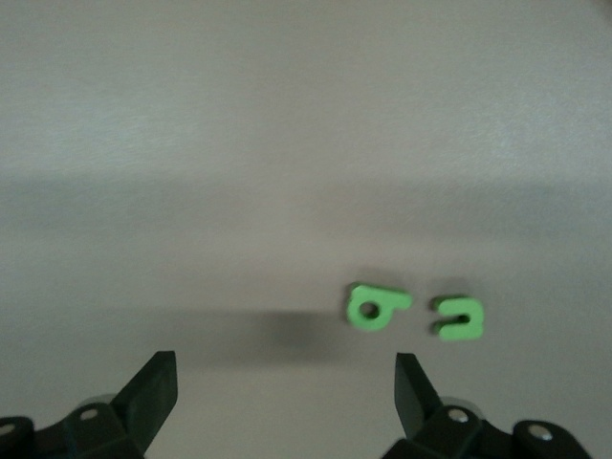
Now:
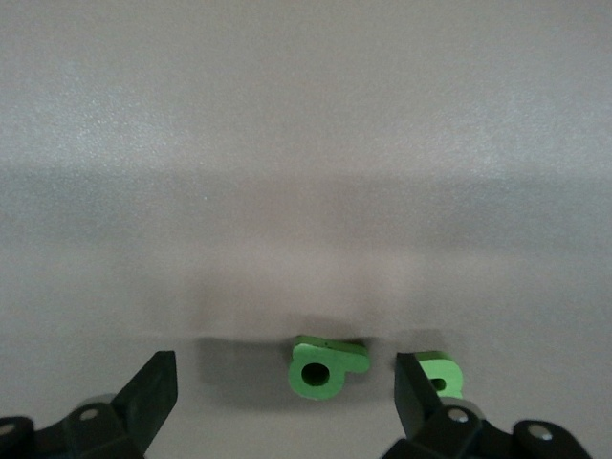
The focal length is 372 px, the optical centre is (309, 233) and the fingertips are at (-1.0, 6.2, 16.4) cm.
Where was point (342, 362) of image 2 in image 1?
[391, 300]
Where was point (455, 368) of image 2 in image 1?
[478, 306]
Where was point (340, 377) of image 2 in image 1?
[389, 312]
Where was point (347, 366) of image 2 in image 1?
[394, 303]
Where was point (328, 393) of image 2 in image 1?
[378, 325]
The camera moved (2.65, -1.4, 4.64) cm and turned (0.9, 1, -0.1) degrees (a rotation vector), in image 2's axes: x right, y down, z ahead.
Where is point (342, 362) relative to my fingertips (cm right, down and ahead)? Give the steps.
In image 1: (391, 300)
Lens distortion: small
Without the rotation = (391, 300) rotated by (-0.9, -1, 0.1) degrees = (384, 306)
Parallax in y = 306 - 362 = -56 px
Pixels from centre = 306 - 233 = 73 px
Depth = (focal length · move down - pixels from centre · move ahead) / parallax = (372 · (-1.4) - 73 · 4.64) / (-56) = (-520.8 - 338.72) / (-56) = -859.52 / (-56) = 15.3 cm
Right of the camera = (x - centre x) · depth / focal length = (342 - 309) · 15.3 / 372 = 1.4 cm
Down from the camera = (y - centre y) · depth / focal length = (362 - 233) · 15.3 / 372 = 5.3 cm
Offset = (right, down, depth) - fingertips = (1.4, 5.3, 15.3) - (-1.0, 6.2, 16.4) = (2.4, -0.9, -1.1) cm
Is that point where the fingertips would close? maybe
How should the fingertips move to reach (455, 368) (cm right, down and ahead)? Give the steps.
In image 1: (478, 306)
Lens distortion: small
Without the rotation = (478, 306) rotated by (-0.9, -1, 0.1) degrees = (471, 312)
Parallax in y = 312 - 368 = -56 px
Pixels from centre = 312 - 233 = 79 px
Depth = (focal length · move down - pixels from centre · move ahead) / parallax = (372 · (-1.4) - 79 · 4.64) / (-56) = (-520.8 - 366.56) / (-56) = -887.36 / (-56) = 15.8 cm
Right of the camera = (x - centre x) · depth / focal length = (455 - 309) · 15.8 / 372 = 6.2 cm
Down from the camera = (y - centre y) · depth / focal length = (368 - 233) · 15.8 / 372 = 5.7 cm
Offset = (right, down, depth) - fingertips = (6.2, 5.7, 15.8) - (-1.0, 6.2, 16.4) = (7.2, -0.5, -0.6) cm
Is that point where the fingertips would close? no
